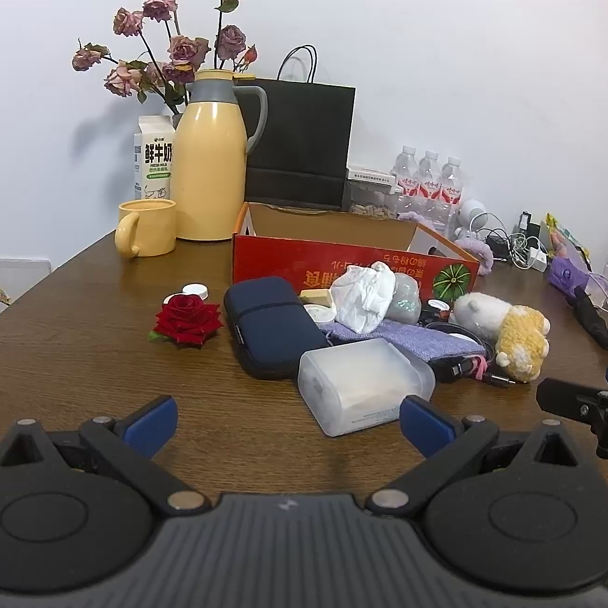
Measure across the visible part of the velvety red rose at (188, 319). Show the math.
True size ≈ 4.7 cm
Endpoints: (177, 344), (200, 297)
Apparent size = sqrt((200 - 177)^2 + (344 - 297)^2) = 52 px
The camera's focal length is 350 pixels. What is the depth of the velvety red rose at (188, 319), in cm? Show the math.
Distance from the camera = focal length * true size / apparent size = 350 * 4.7 / 52 = 31.6 cm
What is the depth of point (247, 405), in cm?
24.6
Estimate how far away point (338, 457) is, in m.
0.209
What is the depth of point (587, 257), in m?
0.804
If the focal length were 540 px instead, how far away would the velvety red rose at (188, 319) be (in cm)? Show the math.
Distance from the camera = focal length * true size / apparent size = 540 * 4.7 / 52 = 48.8 cm
